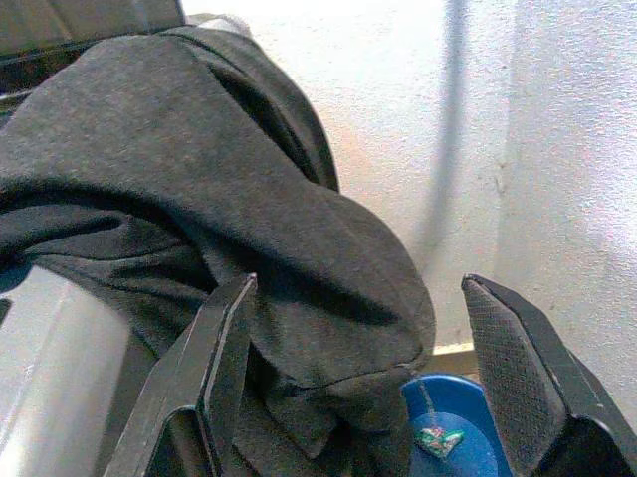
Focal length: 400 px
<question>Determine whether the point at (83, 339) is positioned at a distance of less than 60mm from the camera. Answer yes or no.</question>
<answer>no</answer>
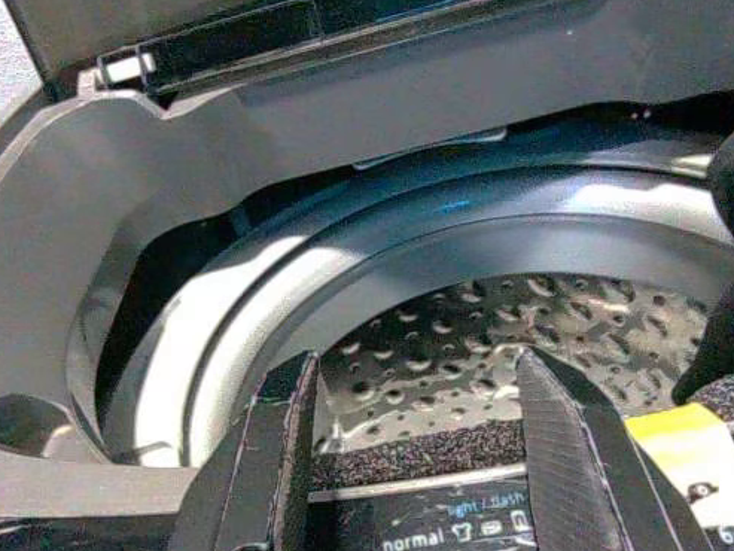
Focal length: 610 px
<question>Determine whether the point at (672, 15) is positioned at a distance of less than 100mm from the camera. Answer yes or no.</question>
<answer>no</answer>
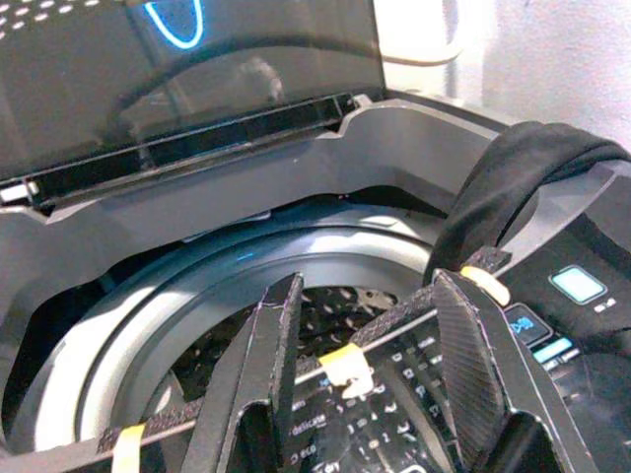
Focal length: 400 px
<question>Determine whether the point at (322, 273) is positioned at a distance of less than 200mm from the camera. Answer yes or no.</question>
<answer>no</answer>
